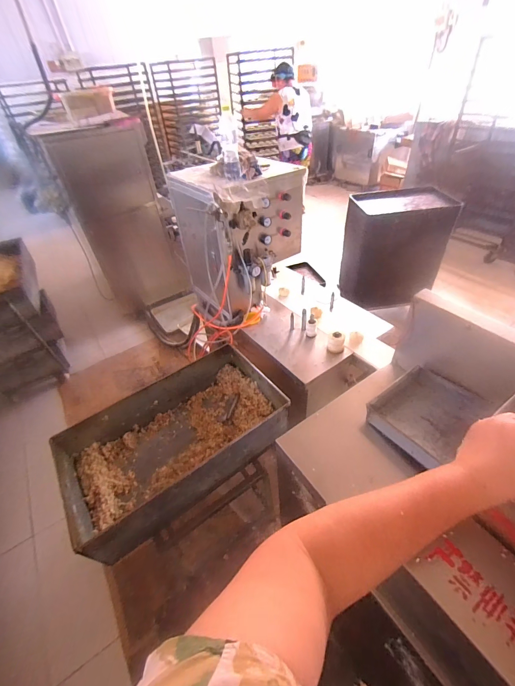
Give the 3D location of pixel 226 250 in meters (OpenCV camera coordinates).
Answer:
(-0.120, -0.358, 1.180)

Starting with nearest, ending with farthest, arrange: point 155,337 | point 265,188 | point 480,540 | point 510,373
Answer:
point 480,540 → point 510,373 → point 265,188 → point 155,337

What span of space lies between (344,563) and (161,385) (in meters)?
1.17

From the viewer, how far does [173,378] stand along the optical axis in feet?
4.50

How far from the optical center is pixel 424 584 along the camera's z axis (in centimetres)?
37.2

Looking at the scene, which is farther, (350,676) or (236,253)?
(236,253)

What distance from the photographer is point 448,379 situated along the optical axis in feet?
2.52

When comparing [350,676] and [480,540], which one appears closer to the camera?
[480,540]

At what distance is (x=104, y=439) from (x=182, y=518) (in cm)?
44.5

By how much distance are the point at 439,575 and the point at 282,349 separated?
103.1 cm

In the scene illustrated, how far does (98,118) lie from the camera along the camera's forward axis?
2.12 metres

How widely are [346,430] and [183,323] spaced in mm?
2268

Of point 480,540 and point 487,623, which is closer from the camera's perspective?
point 487,623

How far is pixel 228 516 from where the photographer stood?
5.150 feet

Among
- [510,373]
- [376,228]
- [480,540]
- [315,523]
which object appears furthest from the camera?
[376,228]

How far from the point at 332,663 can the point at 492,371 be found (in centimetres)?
74.9

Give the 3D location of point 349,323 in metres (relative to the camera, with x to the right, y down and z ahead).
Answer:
(0.435, -0.094, 1.451)

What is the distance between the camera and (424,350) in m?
0.80

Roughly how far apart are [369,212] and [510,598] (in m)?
2.11

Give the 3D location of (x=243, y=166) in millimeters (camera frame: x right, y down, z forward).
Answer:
(-57, -719, 1248)

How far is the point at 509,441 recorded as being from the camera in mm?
326

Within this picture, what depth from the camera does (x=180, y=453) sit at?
1.20 metres

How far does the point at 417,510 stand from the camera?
0.32 metres
